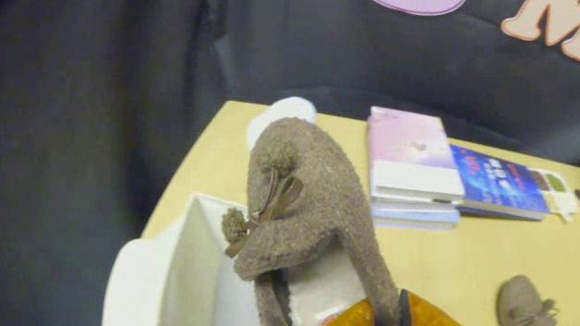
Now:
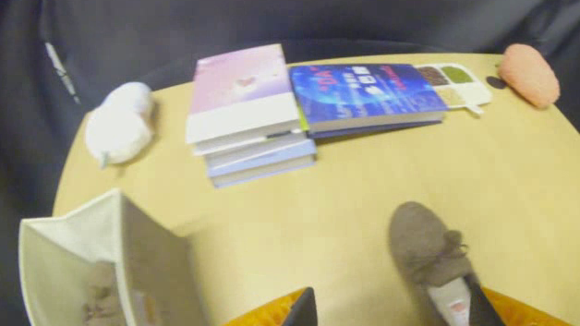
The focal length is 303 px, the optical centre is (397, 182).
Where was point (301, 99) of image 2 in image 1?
[461, 178]
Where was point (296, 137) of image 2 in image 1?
[450, 206]
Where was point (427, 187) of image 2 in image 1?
[526, 268]
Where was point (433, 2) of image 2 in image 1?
[552, 114]
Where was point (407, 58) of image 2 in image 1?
[522, 159]
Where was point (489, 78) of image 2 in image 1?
[577, 191]
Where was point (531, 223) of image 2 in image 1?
out of view
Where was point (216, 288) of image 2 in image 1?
hidden
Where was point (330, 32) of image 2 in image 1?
[466, 117]
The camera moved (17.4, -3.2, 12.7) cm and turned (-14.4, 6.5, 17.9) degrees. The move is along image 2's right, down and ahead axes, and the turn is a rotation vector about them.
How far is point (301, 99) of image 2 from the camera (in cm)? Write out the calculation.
Match in image 1: (461, 178)
Lens distortion: too large to triangulate
Depth by eye ≈ 45.0 cm
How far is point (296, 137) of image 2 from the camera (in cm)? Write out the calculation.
Match in image 1: (450, 206)
Lens distortion: too large to triangulate
Depth by eye ≈ 42.2 cm
